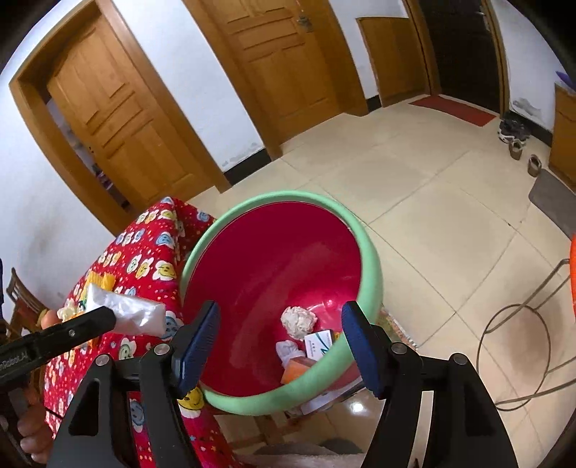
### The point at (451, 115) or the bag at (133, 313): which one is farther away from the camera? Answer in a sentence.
My answer is the point at (451, 115).

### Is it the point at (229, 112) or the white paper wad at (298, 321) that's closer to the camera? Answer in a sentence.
The white paper wad at (298, 321) is nearer.

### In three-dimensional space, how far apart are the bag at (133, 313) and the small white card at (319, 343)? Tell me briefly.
About 28.4 cm, straight-line.

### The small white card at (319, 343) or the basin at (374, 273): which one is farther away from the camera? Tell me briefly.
the small white card

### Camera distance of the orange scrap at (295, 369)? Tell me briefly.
Maybe 30.3 cm.

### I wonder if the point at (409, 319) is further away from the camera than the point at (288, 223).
Yes

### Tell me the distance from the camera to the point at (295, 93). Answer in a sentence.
I'd say 148.8 cm.

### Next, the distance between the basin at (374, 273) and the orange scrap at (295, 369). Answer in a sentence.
My estimate is 23.1 cm.

